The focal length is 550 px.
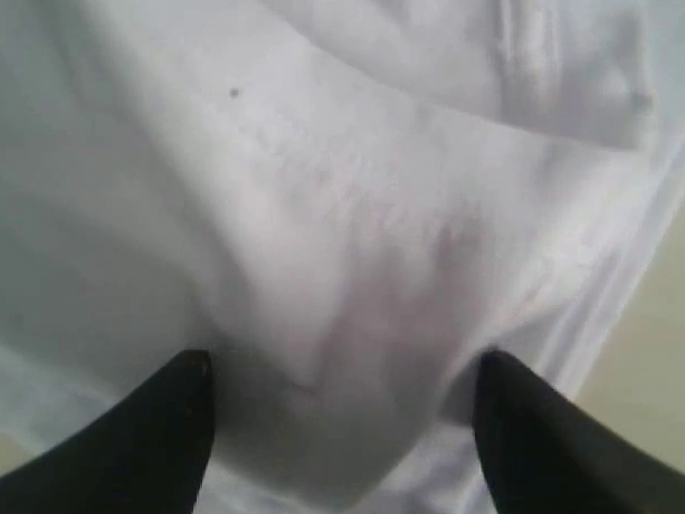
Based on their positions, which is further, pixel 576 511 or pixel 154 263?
pixel 154 263

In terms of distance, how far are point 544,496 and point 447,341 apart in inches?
1.44

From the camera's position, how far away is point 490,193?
11.3 centimetres

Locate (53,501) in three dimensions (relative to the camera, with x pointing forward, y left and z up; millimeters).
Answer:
(66, 34, -28)

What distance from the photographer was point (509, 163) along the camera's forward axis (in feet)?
0.372

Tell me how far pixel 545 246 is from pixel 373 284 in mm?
36

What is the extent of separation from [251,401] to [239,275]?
30 mm

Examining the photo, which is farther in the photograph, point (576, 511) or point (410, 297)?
point (410, 297)

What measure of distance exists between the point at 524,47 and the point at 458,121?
0.019 m

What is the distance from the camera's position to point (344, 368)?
122 mm

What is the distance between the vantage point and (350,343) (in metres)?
0.120

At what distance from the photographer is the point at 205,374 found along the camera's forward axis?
0.361ft

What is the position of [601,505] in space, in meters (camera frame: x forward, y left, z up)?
(0.069, -0.032, -0.030)

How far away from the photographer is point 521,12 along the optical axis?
111 mm

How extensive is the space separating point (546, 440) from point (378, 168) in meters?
0.061

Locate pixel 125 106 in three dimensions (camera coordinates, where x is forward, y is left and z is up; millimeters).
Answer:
(120, 47, 33)

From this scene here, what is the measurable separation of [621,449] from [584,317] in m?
0.040

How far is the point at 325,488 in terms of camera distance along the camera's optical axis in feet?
0.427

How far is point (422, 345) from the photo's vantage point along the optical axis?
11.8cm

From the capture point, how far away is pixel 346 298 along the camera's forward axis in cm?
11.9
